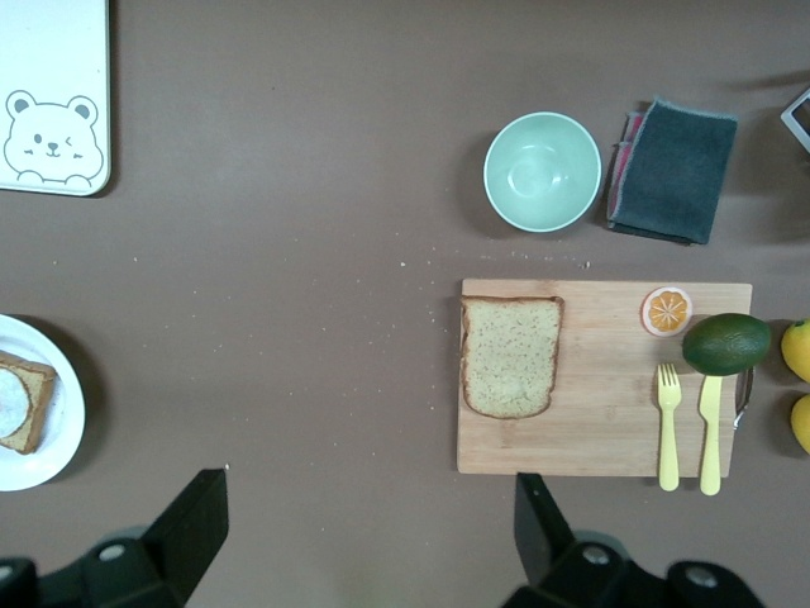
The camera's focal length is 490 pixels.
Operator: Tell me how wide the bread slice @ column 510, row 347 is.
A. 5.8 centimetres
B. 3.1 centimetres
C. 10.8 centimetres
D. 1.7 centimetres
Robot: C
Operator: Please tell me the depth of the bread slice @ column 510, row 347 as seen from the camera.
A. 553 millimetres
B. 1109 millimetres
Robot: A
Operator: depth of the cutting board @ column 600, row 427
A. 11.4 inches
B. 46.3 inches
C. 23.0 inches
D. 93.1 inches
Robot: C
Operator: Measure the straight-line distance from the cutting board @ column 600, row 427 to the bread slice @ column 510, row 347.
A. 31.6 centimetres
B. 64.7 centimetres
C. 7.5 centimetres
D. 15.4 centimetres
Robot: D
